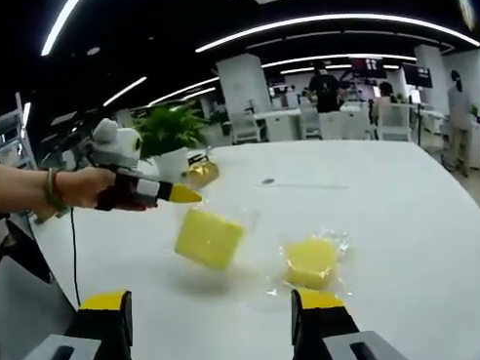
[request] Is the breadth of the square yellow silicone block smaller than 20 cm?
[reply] Yes
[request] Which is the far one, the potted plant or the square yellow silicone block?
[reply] The potted plant
